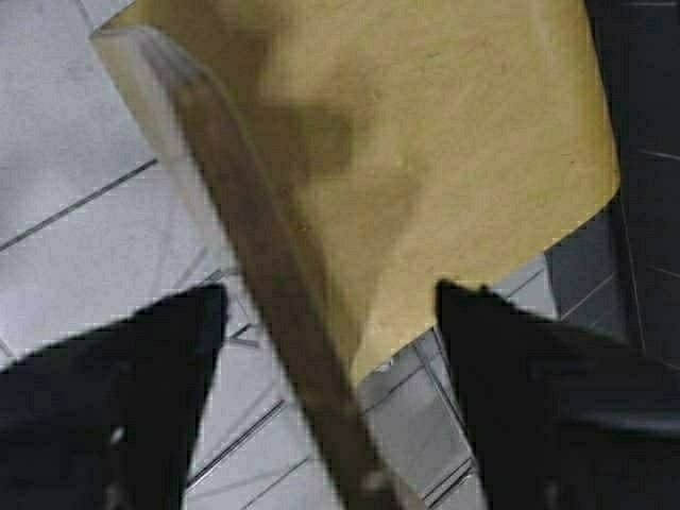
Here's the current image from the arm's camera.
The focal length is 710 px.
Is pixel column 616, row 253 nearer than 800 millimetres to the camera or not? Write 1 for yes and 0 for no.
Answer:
0
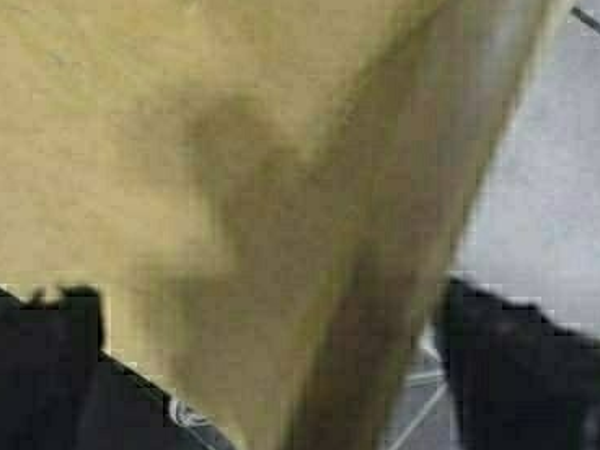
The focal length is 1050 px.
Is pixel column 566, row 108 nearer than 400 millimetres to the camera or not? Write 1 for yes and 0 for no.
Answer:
0
